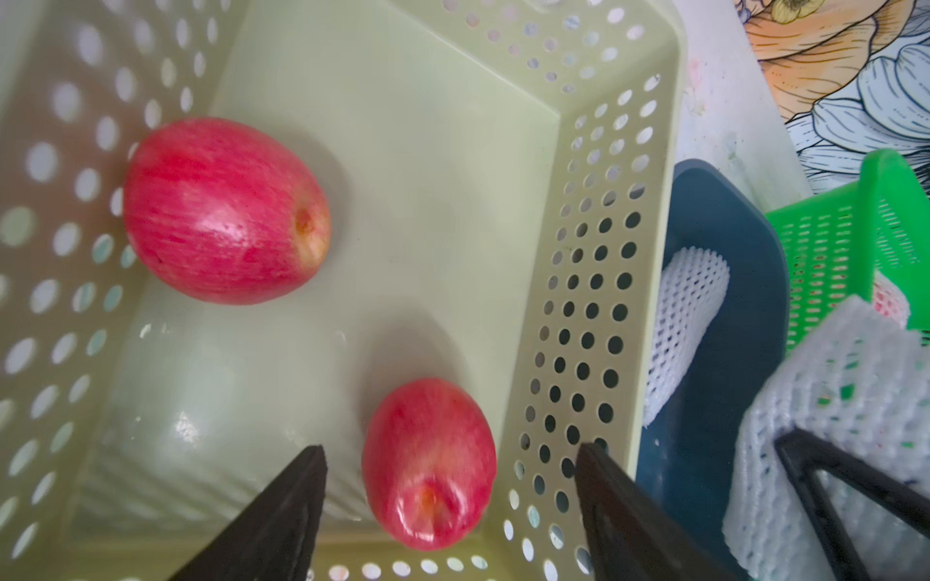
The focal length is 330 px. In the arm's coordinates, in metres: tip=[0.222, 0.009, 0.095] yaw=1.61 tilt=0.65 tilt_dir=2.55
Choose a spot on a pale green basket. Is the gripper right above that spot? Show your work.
Pale green basket: at (579, 301)
Where the gripper would land: (407, 410)
Gap right in the image ~ 0.098 m
Gap up in the image ~ 0.043 m
Image right, in the arm's axes = (cos(yaw), sin(yaw)) = (cos(1.61), sin(1.61)) = (-0.039, 0.999)
Image up, in the arm's axes = (-sin(yaw), cos(yaw)) = (-0.999, -0.039)
Move = gap right * image right + gap up * image up = 0.098 * (-0.039, 0.999) + 0.043 * (-0.999, -0.039) = (-0.047, 0.096) m
Goal = tip + move = (0.222, 0.009) + (-0.047, 0.096) = (0.175, 0.105) m
Distance to move = sqrt((-0.047)**2 + 0.096**2) = 0.107 m
Lined up (within 0.02 m)? 0.107 >= 0.02, so no
